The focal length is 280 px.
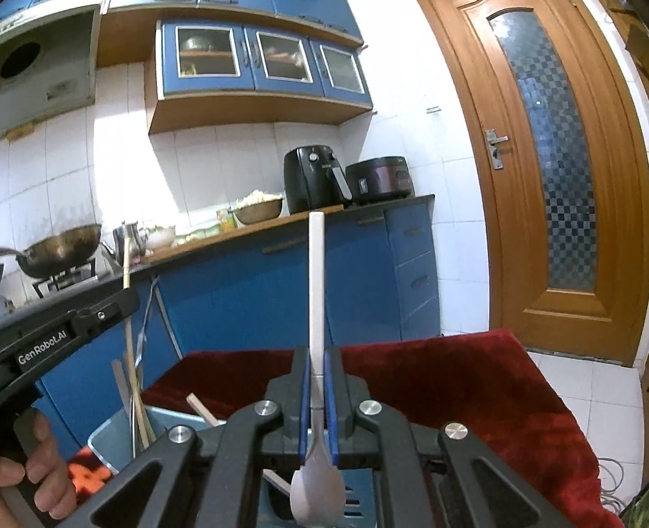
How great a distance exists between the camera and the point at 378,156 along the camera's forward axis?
1.444m

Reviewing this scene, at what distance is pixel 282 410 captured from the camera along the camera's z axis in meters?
0.075

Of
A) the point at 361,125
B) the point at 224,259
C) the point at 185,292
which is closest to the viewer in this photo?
the point at 185,292

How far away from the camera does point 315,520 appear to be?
0.283ft

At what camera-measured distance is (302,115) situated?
1.286 m

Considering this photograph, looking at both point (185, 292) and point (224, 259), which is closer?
point (185, 292)

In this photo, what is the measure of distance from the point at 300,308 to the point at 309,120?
1.079 metres

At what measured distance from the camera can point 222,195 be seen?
3.762 feet

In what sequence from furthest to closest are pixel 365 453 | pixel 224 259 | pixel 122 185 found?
pixel 122 185 → pixel 224 259 → pixel 365 453

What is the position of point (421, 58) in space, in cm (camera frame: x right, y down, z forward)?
(48.8, -103.4, 105.4)

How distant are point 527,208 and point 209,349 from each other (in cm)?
128.9

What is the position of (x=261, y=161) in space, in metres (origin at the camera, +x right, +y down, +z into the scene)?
(-0.300, -0.499, 1.267)

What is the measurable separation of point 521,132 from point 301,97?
3.131 feet

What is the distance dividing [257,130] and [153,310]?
40.99 inches

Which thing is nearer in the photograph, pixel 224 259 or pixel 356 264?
pixel 224 259

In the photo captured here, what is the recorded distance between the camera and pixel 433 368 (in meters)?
0.308

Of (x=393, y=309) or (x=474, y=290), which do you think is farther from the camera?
(x=474, y=290)

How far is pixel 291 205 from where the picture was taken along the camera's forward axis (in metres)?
1.154

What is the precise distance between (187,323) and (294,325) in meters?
0.316

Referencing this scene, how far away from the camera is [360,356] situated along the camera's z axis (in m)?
0.377

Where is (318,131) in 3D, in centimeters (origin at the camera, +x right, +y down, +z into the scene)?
(-2.7, -76.4, 148.4)

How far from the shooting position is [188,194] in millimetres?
1045

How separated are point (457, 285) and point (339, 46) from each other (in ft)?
4.655
